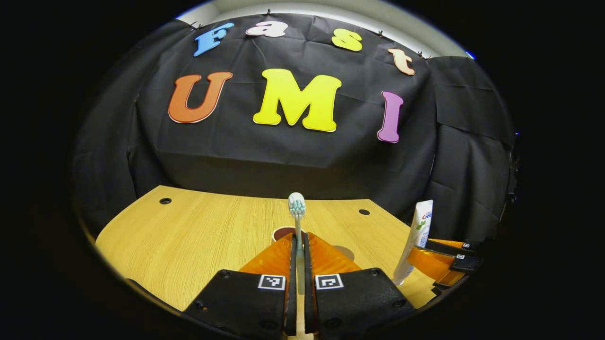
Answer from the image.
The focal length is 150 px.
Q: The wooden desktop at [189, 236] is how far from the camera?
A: 28.2 cm
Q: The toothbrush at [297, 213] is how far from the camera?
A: 12.3 cm
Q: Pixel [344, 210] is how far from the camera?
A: 59.1 cm
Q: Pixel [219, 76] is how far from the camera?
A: 44.2 cm
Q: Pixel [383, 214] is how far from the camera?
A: 58.3 cm
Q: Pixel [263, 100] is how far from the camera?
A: 50.5 cm
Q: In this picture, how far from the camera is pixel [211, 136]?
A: 49.1 cm
